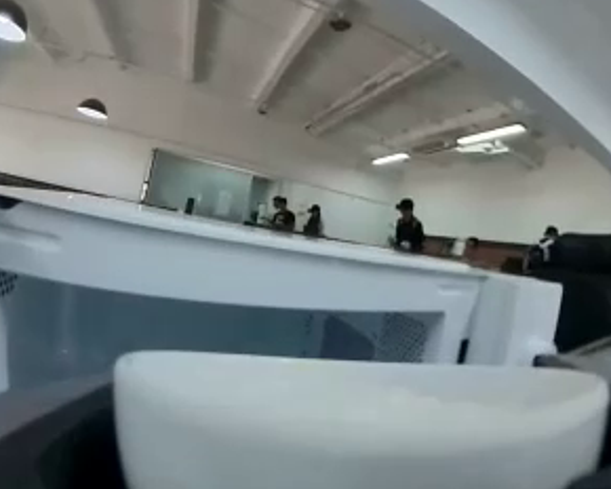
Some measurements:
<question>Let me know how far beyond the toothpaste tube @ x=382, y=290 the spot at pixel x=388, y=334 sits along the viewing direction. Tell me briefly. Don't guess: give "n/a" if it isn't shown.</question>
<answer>n/a</answer>
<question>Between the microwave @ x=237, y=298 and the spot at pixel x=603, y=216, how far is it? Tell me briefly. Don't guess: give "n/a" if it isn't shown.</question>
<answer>The 3D distance between the spot at pixel x=603, y=216 and the microwave @ x=237, y=298 comes to 4.94 m.</answer>
